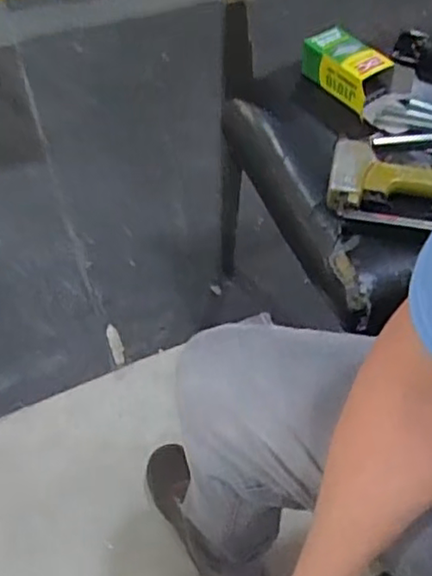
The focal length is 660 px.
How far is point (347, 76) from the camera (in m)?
0.87
